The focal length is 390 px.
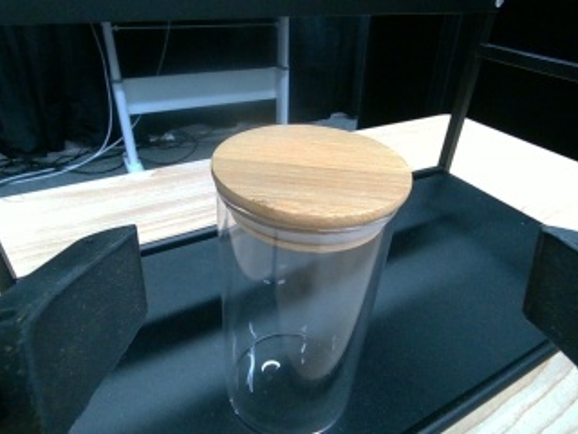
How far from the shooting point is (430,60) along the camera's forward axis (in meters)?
1.37

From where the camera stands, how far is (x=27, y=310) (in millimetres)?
58

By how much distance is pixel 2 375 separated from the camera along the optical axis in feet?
0.18

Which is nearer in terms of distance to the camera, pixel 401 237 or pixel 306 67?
pixel 401 237

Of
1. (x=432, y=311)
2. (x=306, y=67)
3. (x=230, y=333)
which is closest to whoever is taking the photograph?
(x=230, y=333)

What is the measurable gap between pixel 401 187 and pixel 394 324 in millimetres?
143

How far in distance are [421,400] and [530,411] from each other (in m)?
0.06

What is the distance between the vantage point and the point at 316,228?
0.365 feet

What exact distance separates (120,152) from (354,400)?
1999 millimetres

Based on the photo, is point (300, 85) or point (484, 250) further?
point (300, 85)

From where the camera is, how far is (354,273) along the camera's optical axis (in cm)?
12.9

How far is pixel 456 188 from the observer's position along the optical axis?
0.38 meters

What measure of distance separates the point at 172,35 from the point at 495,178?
69.01 inches

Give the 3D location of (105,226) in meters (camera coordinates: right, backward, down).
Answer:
(-0.156, -0.336, 0.009)

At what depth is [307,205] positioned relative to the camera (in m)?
0.11

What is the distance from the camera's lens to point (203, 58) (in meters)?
1.92

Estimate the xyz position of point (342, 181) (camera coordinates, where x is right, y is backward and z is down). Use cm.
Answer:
(1.7, -12.4, -1.1)

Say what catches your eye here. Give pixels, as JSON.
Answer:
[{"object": "glass jar", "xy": [304, 299]}]
